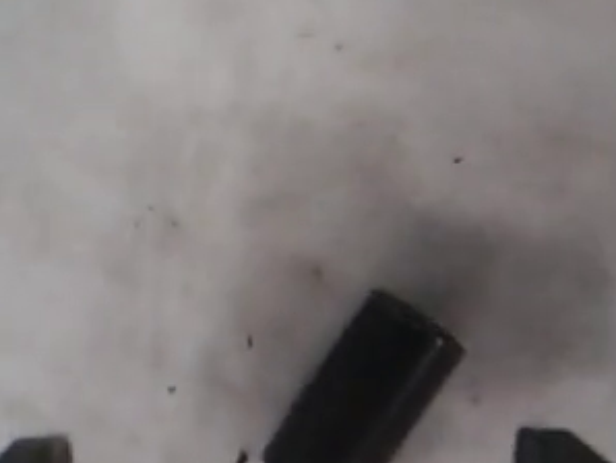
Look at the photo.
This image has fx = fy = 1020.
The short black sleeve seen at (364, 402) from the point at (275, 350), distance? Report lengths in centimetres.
About 2.1 centimetres
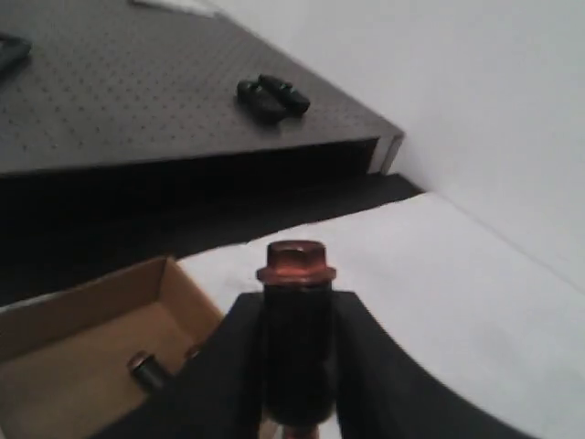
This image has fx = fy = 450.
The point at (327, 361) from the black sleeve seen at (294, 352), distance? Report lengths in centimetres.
About 0.9 centimetres
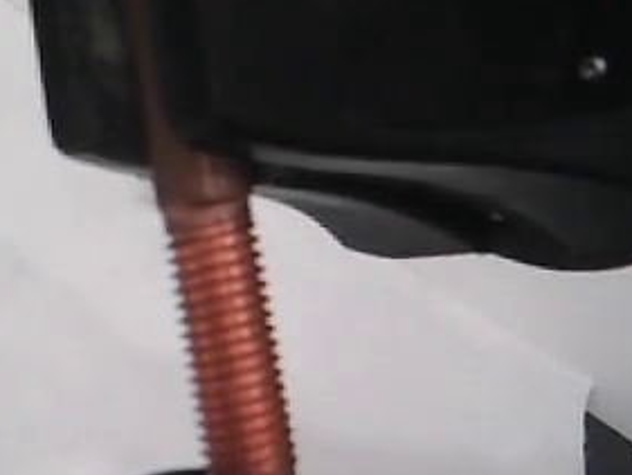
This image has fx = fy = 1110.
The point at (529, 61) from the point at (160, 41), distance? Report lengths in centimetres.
About 3.9 centimetres
